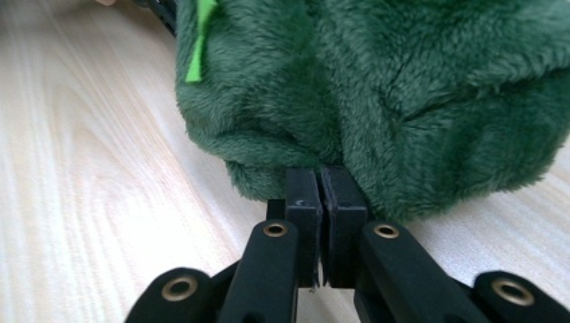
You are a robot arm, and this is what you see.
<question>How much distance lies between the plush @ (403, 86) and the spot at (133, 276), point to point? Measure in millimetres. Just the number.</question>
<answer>122</answer>
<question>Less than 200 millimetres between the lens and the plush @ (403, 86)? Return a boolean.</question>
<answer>True</answer>
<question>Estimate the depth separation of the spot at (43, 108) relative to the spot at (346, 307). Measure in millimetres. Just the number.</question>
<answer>68</answer>
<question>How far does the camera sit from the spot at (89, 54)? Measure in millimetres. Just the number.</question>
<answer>189</answer>
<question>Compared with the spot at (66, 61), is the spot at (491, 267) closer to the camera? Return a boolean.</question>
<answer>True</answer>
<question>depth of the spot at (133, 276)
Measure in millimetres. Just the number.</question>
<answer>117</answer>
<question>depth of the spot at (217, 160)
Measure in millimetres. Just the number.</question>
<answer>138</answer>
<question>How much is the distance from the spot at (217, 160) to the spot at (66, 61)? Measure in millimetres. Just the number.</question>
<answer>138</answer>
